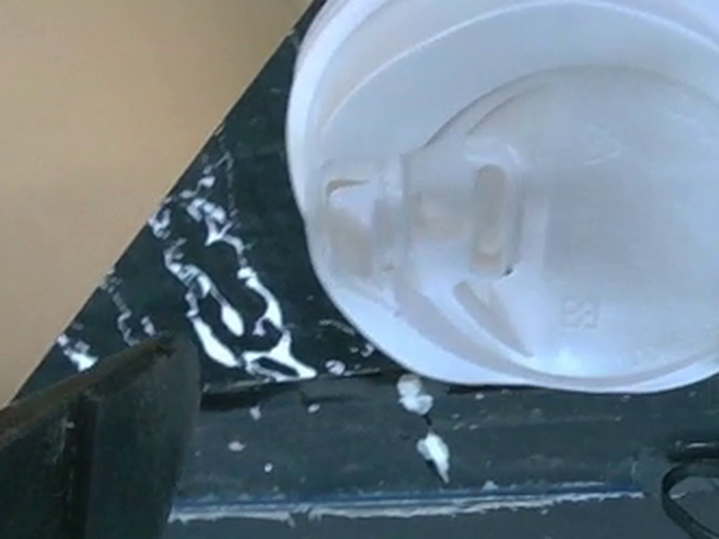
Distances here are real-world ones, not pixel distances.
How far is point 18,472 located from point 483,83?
0.248 ft

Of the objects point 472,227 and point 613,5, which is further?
point 472,227

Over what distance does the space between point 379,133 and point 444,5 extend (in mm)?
22

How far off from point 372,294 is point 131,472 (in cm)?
4.6

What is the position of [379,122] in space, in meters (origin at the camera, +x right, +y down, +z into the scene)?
(0.003, -0.022, 0.139)

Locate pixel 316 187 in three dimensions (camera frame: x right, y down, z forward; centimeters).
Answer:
(-0.6, -1.3, 14.8)

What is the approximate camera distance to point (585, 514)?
0.394m

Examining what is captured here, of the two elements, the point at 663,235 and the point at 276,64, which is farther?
the point at 276,64

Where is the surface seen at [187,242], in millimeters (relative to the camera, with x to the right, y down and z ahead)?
(-58, -10, 341)

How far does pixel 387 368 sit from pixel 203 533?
0.171 metres

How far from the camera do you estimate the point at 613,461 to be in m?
0.368

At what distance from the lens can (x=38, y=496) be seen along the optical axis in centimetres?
10.6

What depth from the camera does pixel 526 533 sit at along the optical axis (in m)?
0.414

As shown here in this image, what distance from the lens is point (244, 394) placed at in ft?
1.305

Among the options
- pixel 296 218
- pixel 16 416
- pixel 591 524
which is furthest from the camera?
pixel 591 524

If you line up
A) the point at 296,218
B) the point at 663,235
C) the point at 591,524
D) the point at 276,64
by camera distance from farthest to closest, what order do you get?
the point at 591,524 → the point at 296,218 → the point at 276,64 → the point at 663,235

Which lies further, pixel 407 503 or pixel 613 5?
pixel 407 503

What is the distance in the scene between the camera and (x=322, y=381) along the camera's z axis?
380mm

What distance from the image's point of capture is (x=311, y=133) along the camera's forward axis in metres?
0.145

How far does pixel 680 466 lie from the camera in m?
0.355

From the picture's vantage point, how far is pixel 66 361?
0.410 m

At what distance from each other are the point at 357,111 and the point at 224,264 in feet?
0.692

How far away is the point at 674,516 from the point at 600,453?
0.042m
